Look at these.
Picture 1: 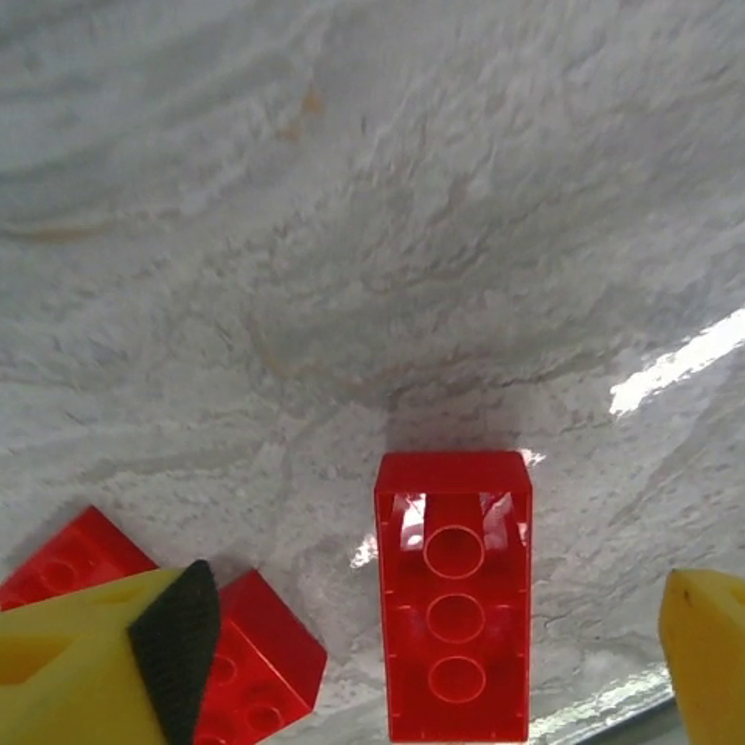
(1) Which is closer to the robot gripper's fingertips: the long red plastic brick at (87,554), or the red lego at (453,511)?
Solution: The red lego.
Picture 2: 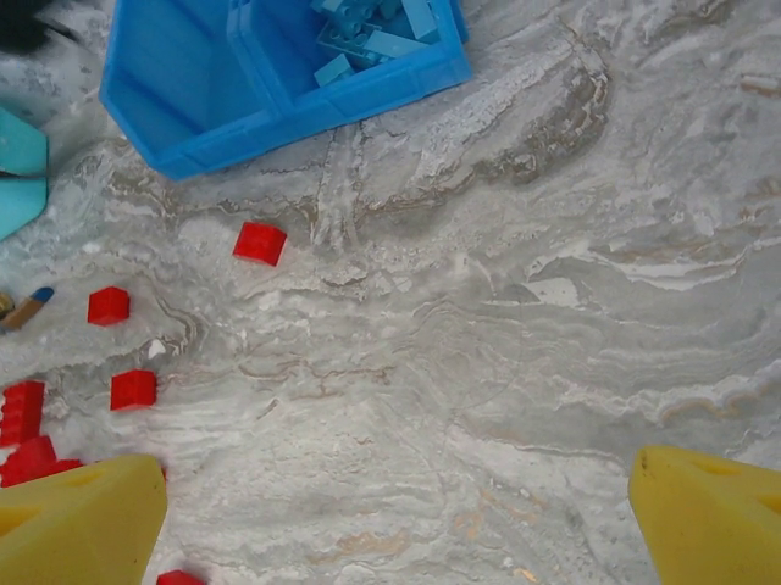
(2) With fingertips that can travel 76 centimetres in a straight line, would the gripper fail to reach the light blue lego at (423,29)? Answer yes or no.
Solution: No.
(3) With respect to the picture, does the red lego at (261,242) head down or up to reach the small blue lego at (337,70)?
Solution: Up.
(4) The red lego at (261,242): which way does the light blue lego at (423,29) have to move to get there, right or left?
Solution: Left.
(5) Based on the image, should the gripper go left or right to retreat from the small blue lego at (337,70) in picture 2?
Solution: Right.
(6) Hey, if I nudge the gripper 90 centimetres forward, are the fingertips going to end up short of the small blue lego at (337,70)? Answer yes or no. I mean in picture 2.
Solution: No.
